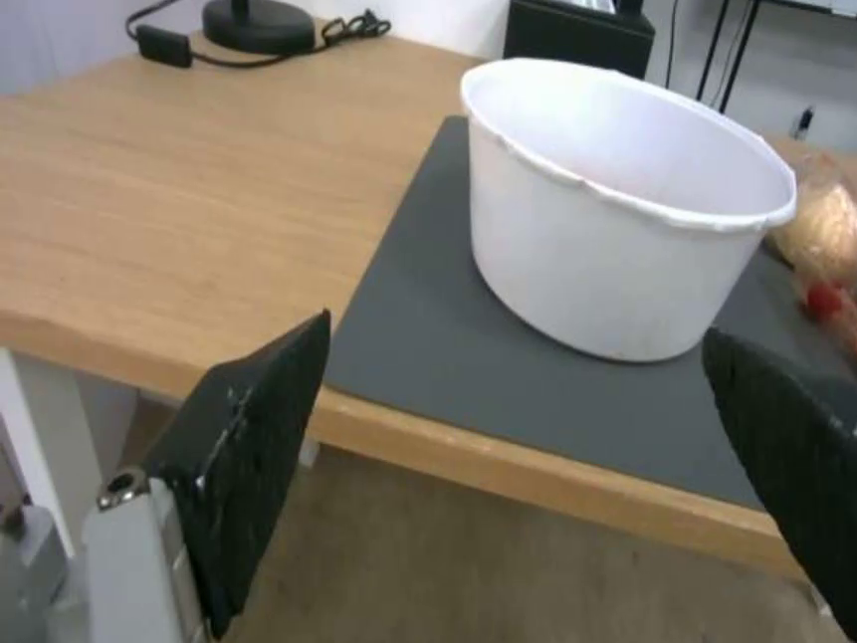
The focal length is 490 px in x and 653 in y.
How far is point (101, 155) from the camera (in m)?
0.401
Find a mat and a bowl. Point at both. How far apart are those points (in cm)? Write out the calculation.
Mat: at (478, 380), depth: about 29.4 cm
Bowl: at (618, 220), depth: about 26.1 cm
Offset across the image: about 10.1 cm
Depth offset = 29.4 - 26.1 = 3.3 cm
Straight-line distance = sqrt(offset across the image^2 + depth offset^2) = sqrt(10.1^2 + 3.3^2) = 10.6 cm
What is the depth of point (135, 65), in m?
0.542
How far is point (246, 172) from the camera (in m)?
0.422
